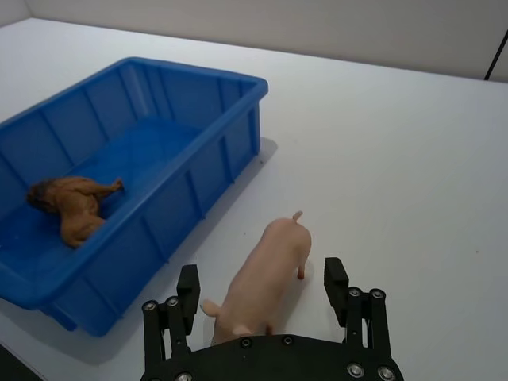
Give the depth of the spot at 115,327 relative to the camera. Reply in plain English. It's roughly 20 cm from the lens.
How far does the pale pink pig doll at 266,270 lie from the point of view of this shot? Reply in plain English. Estimated at 17 cm.
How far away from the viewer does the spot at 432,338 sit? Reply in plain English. 18 cm from the camera.
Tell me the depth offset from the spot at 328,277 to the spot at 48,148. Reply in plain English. The gap is 12 cm.
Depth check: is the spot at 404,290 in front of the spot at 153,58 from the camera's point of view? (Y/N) Y
